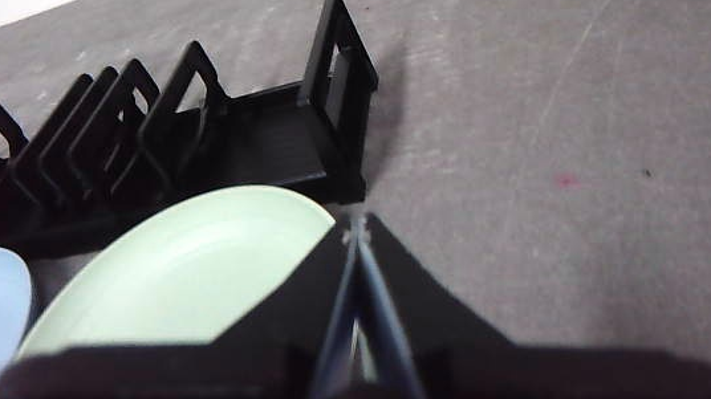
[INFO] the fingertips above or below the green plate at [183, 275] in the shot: above
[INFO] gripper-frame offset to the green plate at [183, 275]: left by 101 mm, then down by 142 mm, then forward by 176 mm
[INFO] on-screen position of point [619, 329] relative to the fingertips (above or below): below
